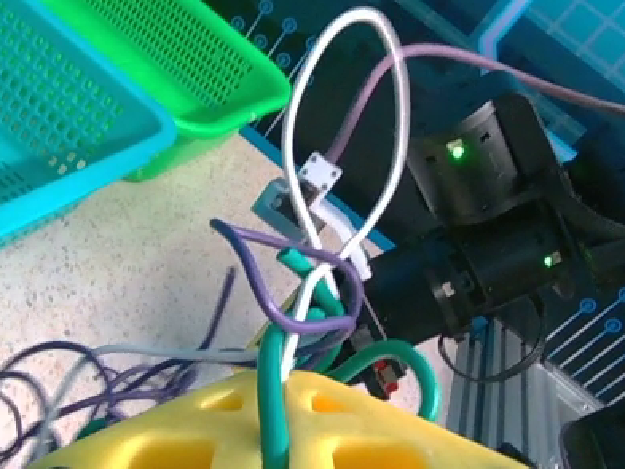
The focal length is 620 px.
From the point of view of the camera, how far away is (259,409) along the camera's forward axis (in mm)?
77

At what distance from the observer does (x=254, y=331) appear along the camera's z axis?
1.680 feet

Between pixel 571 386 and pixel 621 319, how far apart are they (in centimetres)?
10.2

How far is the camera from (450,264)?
351 mm

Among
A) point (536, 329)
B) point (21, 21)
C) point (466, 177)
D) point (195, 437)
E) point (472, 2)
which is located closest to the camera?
point (195, 437)

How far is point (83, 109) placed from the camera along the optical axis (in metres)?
0.459

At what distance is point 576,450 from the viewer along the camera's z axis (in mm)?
475

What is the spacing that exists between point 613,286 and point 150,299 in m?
0.309

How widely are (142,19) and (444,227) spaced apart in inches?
19.57

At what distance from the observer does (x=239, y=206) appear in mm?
630

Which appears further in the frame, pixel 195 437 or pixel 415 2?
pixel 415 2

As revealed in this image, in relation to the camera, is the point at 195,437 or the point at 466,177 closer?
the point at 195,437

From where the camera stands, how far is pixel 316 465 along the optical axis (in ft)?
0.222

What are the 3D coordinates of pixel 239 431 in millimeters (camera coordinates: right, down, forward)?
(-8, 23, 73)

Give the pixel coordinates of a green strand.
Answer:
(278, 410)

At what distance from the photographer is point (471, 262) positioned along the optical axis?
34.5 centimetres

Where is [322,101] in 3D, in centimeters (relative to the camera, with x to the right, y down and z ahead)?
(1.2, -16.4, 75.4)

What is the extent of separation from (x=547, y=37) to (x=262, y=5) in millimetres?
324
